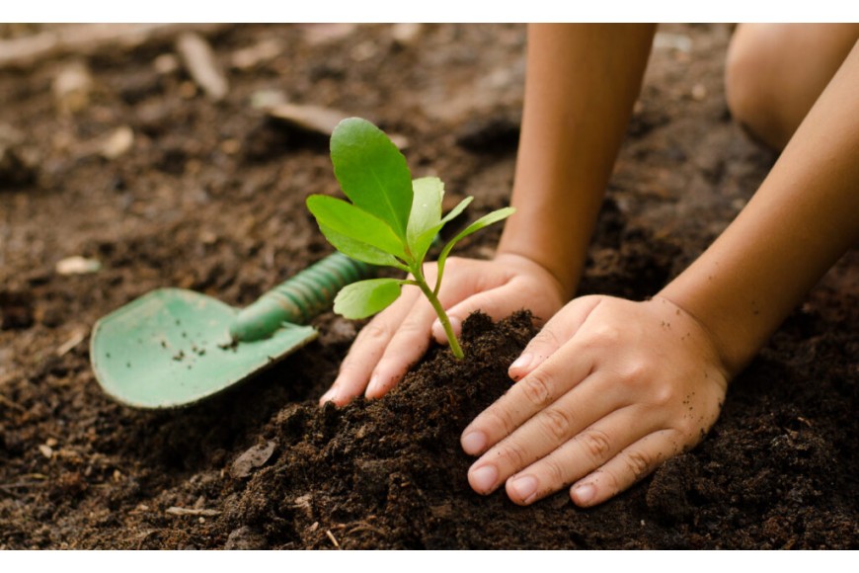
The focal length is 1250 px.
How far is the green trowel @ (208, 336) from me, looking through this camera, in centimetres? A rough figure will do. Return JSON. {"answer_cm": 78}
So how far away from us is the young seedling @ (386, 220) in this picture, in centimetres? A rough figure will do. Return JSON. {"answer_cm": 61}
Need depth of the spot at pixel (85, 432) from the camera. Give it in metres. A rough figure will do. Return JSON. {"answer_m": 0.76}
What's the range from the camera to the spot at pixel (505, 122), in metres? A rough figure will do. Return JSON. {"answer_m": 1.00}
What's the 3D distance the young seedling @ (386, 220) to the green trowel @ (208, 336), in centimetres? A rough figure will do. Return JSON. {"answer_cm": 22}
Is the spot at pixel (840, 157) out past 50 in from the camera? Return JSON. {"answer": false}
